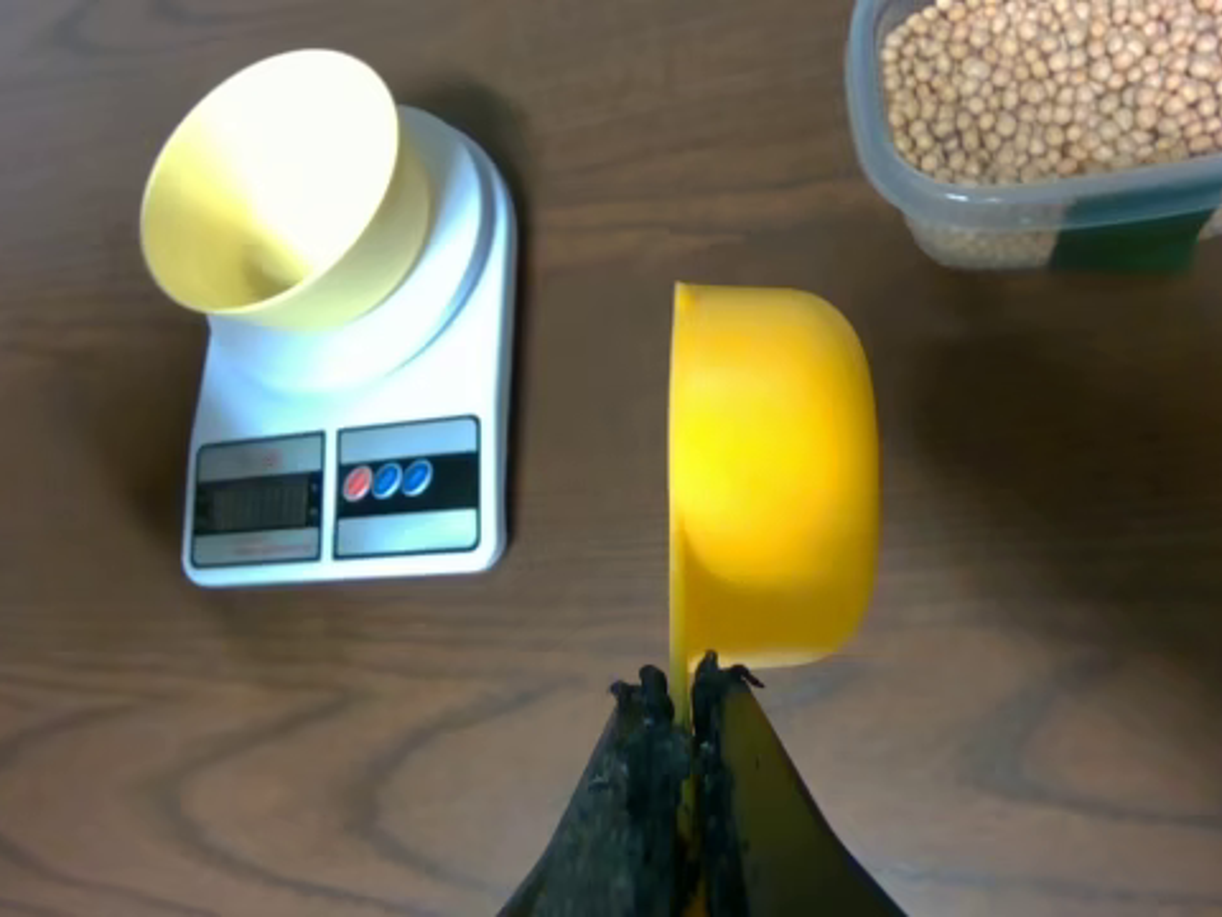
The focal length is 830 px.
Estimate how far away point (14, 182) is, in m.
0.503
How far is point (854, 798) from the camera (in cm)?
27.4
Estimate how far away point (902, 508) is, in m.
0.299
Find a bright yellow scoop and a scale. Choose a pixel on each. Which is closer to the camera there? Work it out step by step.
Bright yellow scoop: pixel (775, 429), depth ≈ 10.1 cm
Scale: pixel (350, 444), depth ≈ 34.7 cm
Compare the depths: 10.1 < 34.7
Closer to the camera: bright yellow scoop
